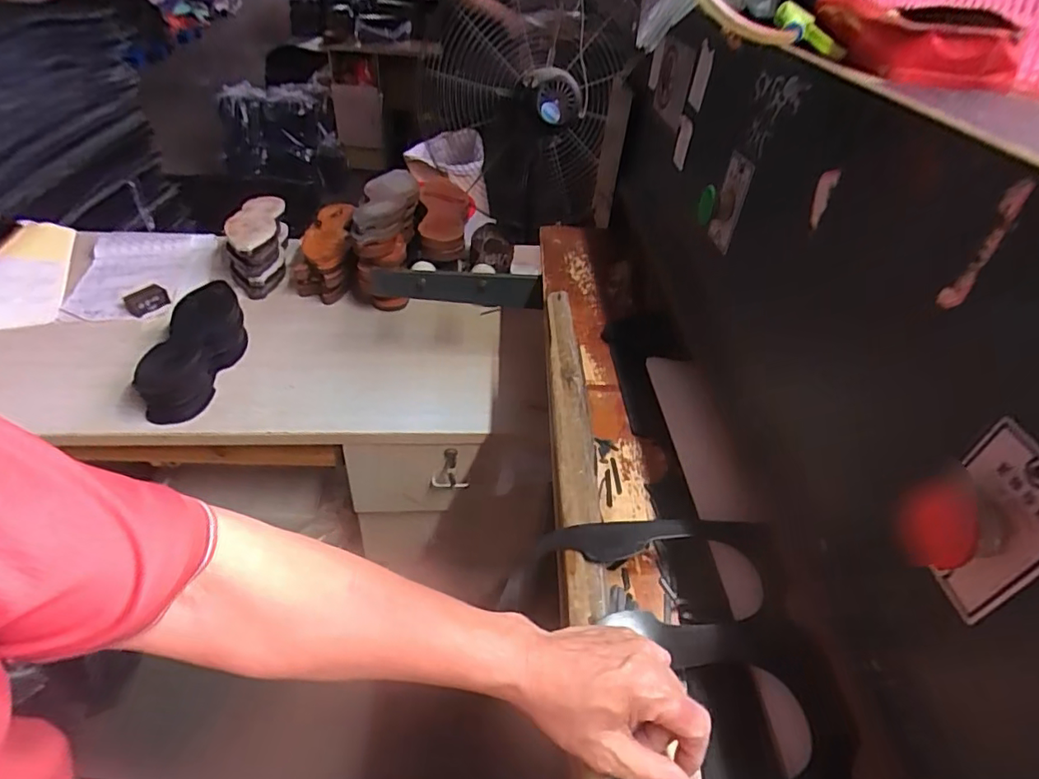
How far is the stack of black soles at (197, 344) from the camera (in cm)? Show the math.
Opposite edges: (234, 290), (148, 421)
Real size ≈ 27.4 cm
Size in pixels = √((234 − 148)² + (421 − 290)²) = 157 px
Focal length ≈ 540 px
Distance from the camera = focal length × real size / size in pixels = 540 × 27.4 / 157 = 94.2 cm
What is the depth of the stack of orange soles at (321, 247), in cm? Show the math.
Opposite edges: (332, 203), (325, 304)
Real size ≈ 22.8 cm
Size in pixels = √((332 − 325)² + (304 − 203)²) = 101 px
Distance from the camera = focal length × real size / size in pixels = 540 × 22.8 / 101 = 121.9 cm
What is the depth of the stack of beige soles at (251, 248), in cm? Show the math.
Opposite edges: (253, 198), (261, 299)
Real size ≈ 22.5 cm
Size in pixels = √((261 − 253)² + (299 − 198)²) = 101 px
Distance from the camera = focal length × real size / size in pixels = 540 × 22.5 / 101 = 120.3 cm
